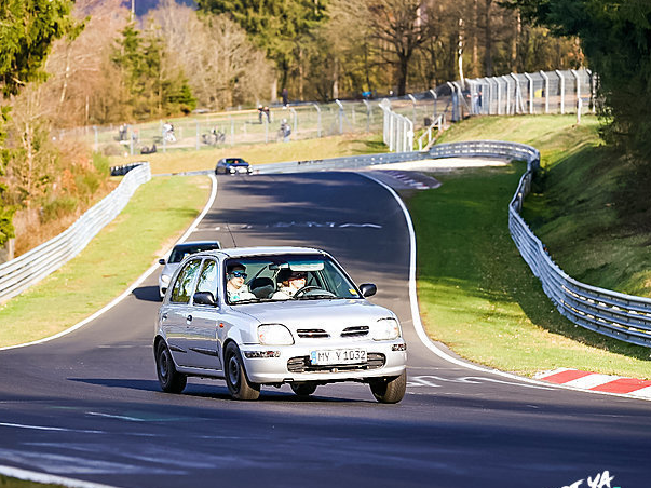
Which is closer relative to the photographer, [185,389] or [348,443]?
[348,443]

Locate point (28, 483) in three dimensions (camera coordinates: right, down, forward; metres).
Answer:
(-1.77, 1.43, 7.32)

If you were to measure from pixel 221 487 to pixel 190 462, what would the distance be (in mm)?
967

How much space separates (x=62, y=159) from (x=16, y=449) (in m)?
60.3

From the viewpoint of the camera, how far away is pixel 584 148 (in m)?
61.0

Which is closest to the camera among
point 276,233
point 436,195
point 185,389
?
point 185,389

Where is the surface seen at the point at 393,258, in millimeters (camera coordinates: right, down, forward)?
(2234, 479, 40533)

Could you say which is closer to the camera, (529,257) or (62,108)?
(529,257)

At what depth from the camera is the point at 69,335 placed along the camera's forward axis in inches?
1108

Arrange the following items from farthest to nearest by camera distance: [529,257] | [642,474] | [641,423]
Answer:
[529,257] → [641,423] → [642,474]

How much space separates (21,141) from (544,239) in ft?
91.0

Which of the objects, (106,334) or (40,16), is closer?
(106,334)

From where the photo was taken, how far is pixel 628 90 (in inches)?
1556

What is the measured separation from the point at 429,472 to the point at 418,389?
7.80 metres

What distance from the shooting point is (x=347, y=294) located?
14.2m

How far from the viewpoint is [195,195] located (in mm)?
61081

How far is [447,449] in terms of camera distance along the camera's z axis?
30.1ft

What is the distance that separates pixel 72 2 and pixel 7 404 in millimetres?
30591

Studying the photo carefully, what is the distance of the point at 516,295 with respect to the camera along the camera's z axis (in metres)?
34.5

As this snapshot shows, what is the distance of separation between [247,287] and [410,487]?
684 cm

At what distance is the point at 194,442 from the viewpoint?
948cm

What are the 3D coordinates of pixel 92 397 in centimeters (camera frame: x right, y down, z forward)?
(-264, 174, 1391)

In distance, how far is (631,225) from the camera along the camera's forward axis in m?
41.1
